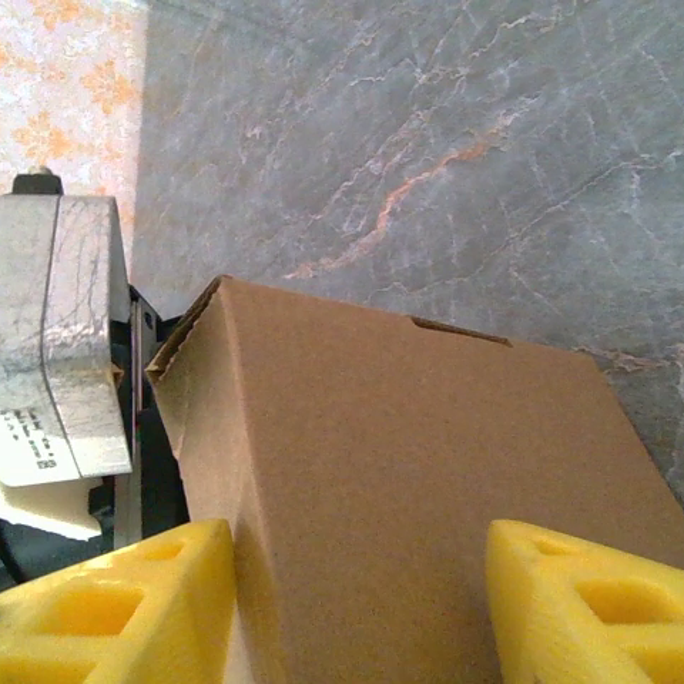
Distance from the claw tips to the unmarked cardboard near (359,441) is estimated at 0.019 m.
